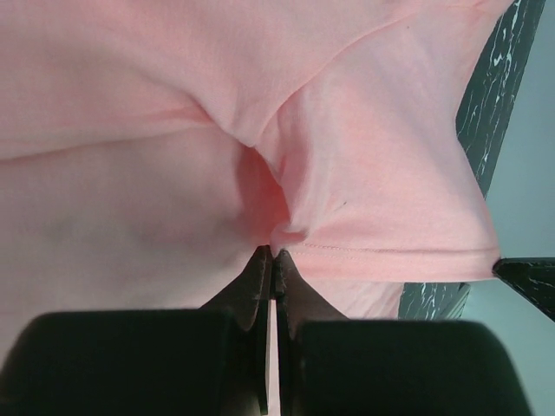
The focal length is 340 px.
Distance from camera: which is greater, the point at column 7, row 147 or the point at column 389, row 134? Reply in plain English.
As for the point at column 7, row 147 and the point at column 389, row 134, the farther away is the point at column 389, row 134.
Along the viewing direction, how far away is the point at column 426, row 182? No need to be exact. Reply in plain English.
The point at column 426, row 182 appears at a camera distance of 182 mm.
Guess how far the point at column 112, row 99 is from the lens. No need to be exact. Reply in plain English.
The point at column 112, row 99 sits 92 mm from the camera.
How far off is the point at column 334, row 242 from the point at column 112, row 99? No need to be exact. Reply in plain English.
The Euclidean distance from the point at column 112, row 99 to the point at column 334, row 242 measures 113 mm.
Depth-wise, the point at column 278, row 274 or the point at column 334, row 242: which comes first? Reply in plain English.
Between the point at column 278, row 274 and the point at column 334, row 242, the lens is nearest to the point at column 278, row 274.
how far the point at column 7, row 147 from the point at column 389, row 134
No need to be exact. Reply in plain English.
The estimated distance from the point at column 389, row 134 to the point at column 7, row 147 is 145 mm.
